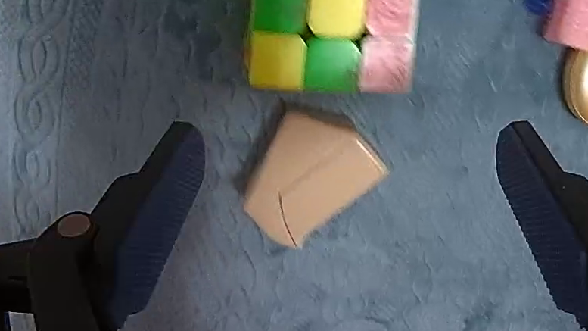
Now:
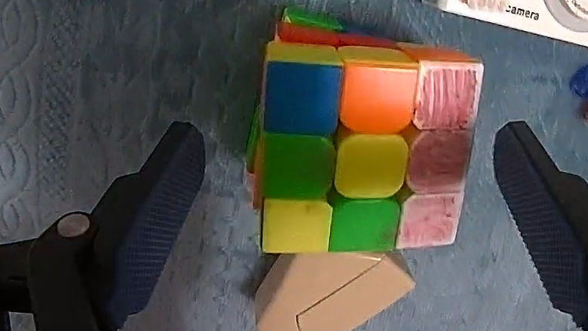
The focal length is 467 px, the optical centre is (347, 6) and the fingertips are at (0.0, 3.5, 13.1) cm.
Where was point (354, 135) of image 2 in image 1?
out of view
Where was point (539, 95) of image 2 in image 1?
[495, 9]
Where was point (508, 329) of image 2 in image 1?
[487, 258]
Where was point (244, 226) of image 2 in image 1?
[239, 112]
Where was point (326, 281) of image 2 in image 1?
[305, 157]
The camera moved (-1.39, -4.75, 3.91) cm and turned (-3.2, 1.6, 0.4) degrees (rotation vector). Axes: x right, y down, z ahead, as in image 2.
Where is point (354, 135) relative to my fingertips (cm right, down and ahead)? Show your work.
In image 1: out of view, so can't triangulate
Estimated depth ≈ 11.0 cm
Right of the camera = (x − centre x) × depth / focal length = (354 − 347) × 11.0 / 467 = 0.2 cm
Down from the camera = (y − centre y) × depth / focal length = (135 − 6) × 11.0 / 467 = 3.0 cm
Offset = (right, down, depth) − fingertips = (0.2, 3.0, 11.0) − (0.0, 3.5, 13.1) = (0.2, -0.5, -2.1) cm
Is that point where the fingertips would close? yes
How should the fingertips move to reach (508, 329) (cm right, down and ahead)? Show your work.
In image 1: (487, 258)
Lens distortion: too large to triangulate
Estimated depth ≈ 19.7 cm
Right of the camera ≈ 8.8 cm
Down from the camera ≈ 17.5 cm
Offset = (right, down, depth) − fingertips = (8.8, 17.5, 19.7) − (0.0, 3.5, 13.1) = (8.8, 14.0, 6.6) cm
Is that point where the fingertips would close? no
